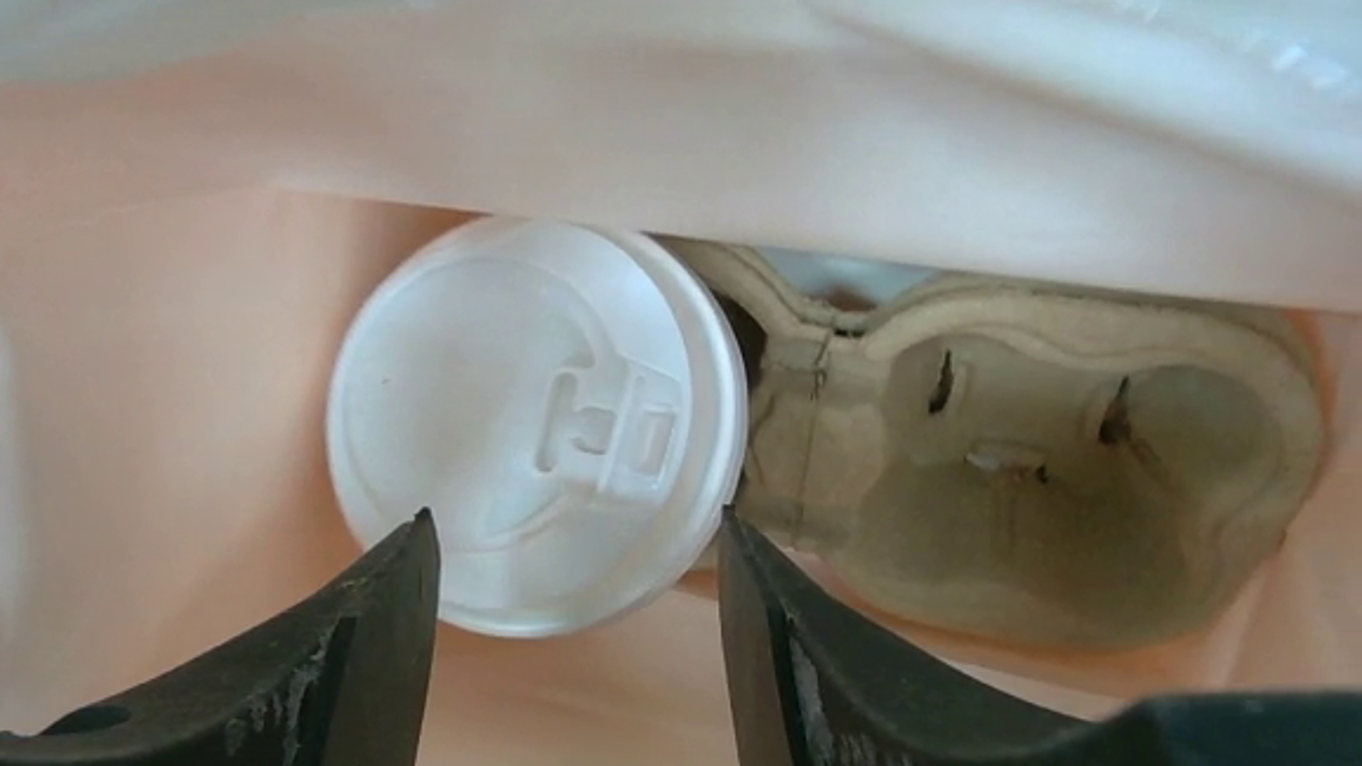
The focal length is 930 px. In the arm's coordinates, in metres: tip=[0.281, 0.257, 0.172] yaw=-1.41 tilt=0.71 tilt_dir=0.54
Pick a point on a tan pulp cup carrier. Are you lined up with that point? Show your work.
Tan pulp cup carrier: at (1019, 460)
Where the gripper would land if it went straight down: (625, 498)
Gap right in the picture: about 0.081 m
Gap up in the picture: about -0.017 m (measured parallel to the ground, though from here the point appears above the landing spot)
Picture right, in the arm's axes = (cos(yaw), sin(yaw)) = (cos(-1.41), sin(-1.41)) = (0.160, -0.987)
Picture up, in the arm's axes = (-sin(yaw), cos(yaw)) = (0.987, 0.160)
Move = gap right * picture right + gap up * picture up = 0.081 * (0.160, -0.987) + (-0.017) * (0.987, 0.160) = (-0.004, -0.083) m
New position = tip + move = (0.281, 0.257) + (-0.004, -0.083) = (0.277, 0.174) m
Length of the move = sqrt((-0.004)^2 + (-0.083)^2) = 0.083 m
Lined up (within 0.02 m)? 0.083 >= 0.02, so no
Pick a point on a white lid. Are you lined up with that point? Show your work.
White lid: at (543, 390)
Where the gripper would land if it went straight down: (625, 498)
Gap right in the picture: about -0.018 m
Gap up in the picture: about 0.019 m
Picture right, in the arm's axes = (cos(yaw), sin(yaw)) = (cos(-1.41), sin(-1.41)) = (0.160, -0.987)
Picture up, in the arm's axes = (-sin(yaw), cos(yaw)) = (0.987, 0.160)
Move = gap right * picture right + gap up * picture up = -0.018 * (0.160, -0.987) + 0.019 * (0.987, 0.160) = (0.016, 0.021) m
New position = tip + move = (0.281, 0.257) + (0.016, 0.021) = (0.297, 0.278) m
Length of the move = sqrt(0.016^2 + 0.021^2) = 0.026 m
Lined up (within 0.02 m)? 0.026 >= 0.02, so no
